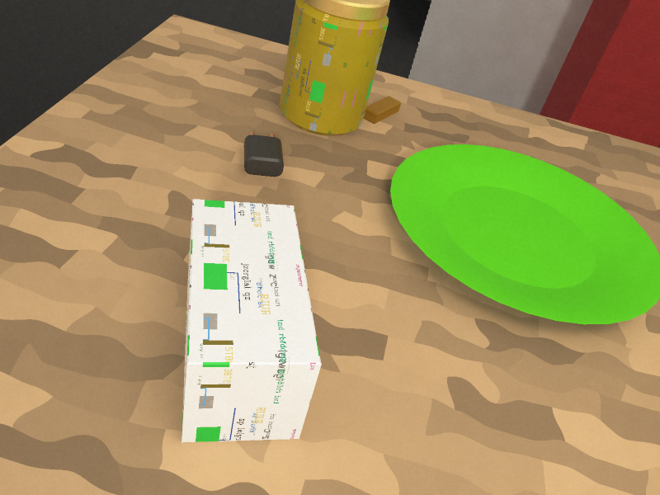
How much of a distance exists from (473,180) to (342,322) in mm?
242

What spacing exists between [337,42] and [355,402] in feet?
1.062

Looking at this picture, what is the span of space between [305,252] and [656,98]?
59.20 inches

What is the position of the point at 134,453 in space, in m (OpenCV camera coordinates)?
(-0.101, 0.106, 0.304)

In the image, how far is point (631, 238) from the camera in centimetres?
53.1

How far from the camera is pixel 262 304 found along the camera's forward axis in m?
0.307

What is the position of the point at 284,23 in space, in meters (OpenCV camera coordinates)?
(-0.209, -1.023, 2.690)

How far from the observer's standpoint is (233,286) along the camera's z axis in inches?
12.32

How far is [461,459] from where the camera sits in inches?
13.39

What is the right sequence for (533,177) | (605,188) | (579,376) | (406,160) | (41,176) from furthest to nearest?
(605,188), (533,177), (406,160), (41,176), (579,376)

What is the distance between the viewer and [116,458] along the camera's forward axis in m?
0.300

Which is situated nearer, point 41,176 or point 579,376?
point 579,376

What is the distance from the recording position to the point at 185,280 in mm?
404

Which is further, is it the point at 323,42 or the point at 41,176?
the point at 323,42

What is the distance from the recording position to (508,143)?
661 millimetres

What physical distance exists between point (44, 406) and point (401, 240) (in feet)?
0.942

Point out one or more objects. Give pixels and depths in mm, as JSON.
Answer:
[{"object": "plate", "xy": [526, 233], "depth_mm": 523}, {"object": "block", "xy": [381, 109], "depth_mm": 632}, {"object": "charger", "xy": [263, 155], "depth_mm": 507}, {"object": "box", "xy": [247, 325], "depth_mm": 295}]

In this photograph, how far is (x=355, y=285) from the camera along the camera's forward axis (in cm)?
43.4
